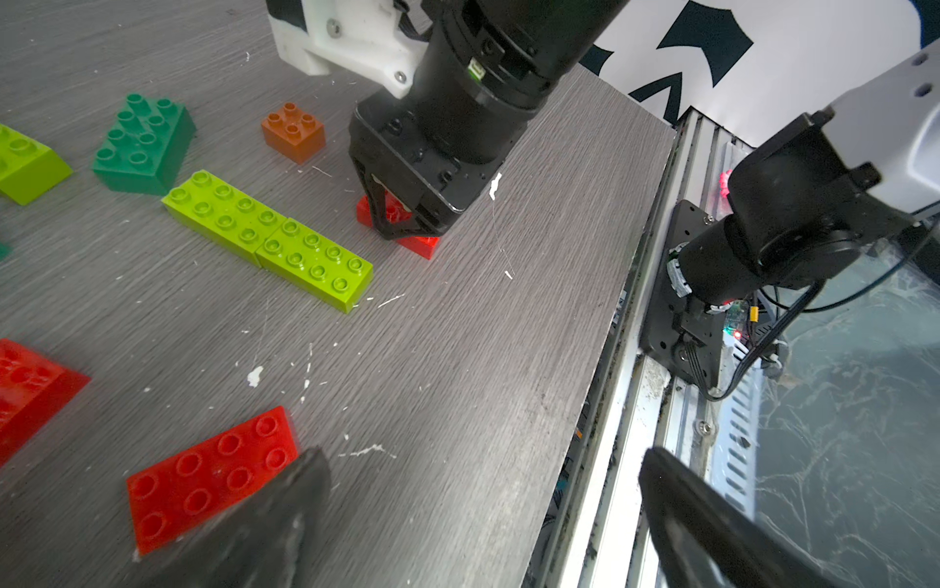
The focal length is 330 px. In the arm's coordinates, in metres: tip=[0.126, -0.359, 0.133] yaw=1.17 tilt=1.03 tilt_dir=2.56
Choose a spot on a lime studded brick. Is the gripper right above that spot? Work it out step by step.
Lime studded brick: pixel (207, 205)
Where the gripper would land: (420, 479)
Offset right in the picture: about -0.150 m
Offset up in the picture: about 0.141 m
Picture right, in the arm's axes = (cos(yaw), sin(yaw)) = (cos(1.17), sin(1.17)) = (0.390, 0.921)
Picture up, in the arm's axes = (-sin(yaw), cos(yaw)) = (-0.921, 0.390)
Move = offset right * picture right + offset up * picture up = -0.150 * (0.390, 0.921) + 0.141 * (-0.921, 0.390) = (-0.188, -0.083) m
Target = tip + move = (0.126, -0.359) + (-0.188, -0.083) = (-0.062, -0.442) m
Distance to move = sqrt((-0.188)^2 + (-0.083)^2) = 0.206 m
Lined up (within 0.02 m)? 0.206 >= 0.02, so no
